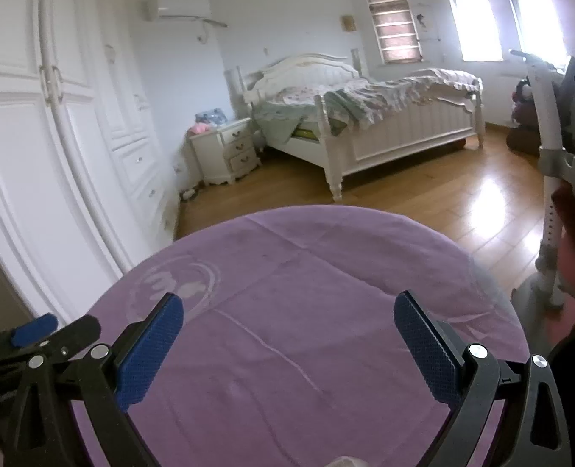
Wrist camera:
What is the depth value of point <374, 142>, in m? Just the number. 1.659
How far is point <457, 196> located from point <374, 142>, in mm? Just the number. 672
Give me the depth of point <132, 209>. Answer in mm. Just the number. 1030
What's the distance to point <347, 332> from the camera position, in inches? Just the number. 9.0
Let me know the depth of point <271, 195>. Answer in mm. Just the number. 2093
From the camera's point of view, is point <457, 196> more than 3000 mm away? no
